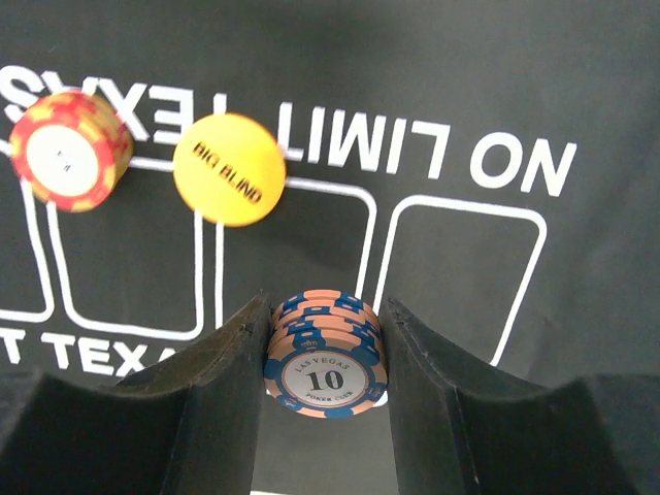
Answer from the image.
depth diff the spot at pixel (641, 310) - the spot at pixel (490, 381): 0.13 m
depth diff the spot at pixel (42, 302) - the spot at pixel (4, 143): 0.03 m
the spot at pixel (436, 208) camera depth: 0.18 m
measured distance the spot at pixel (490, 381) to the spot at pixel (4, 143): 0.21 m
